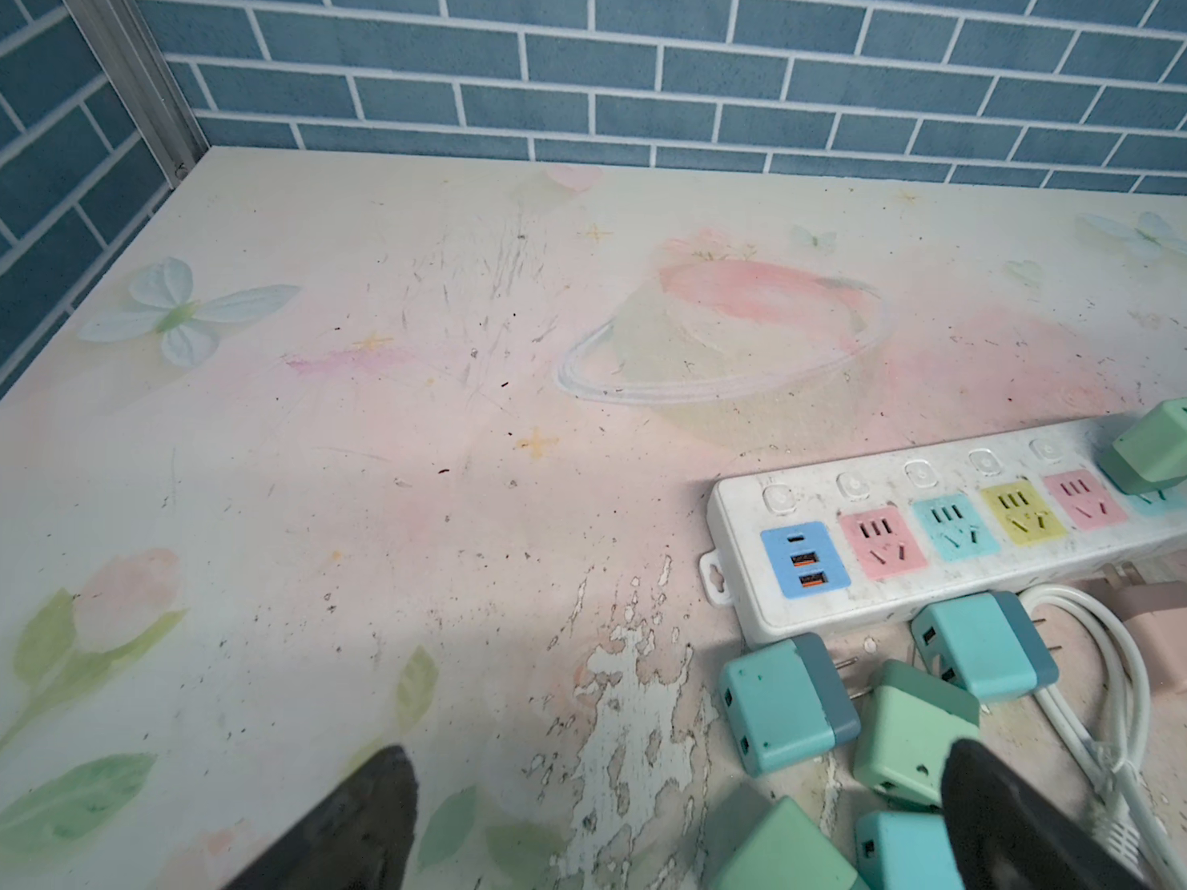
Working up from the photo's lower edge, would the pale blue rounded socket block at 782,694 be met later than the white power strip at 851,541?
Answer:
No.
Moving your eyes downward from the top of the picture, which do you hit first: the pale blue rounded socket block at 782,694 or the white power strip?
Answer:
The white power strip.
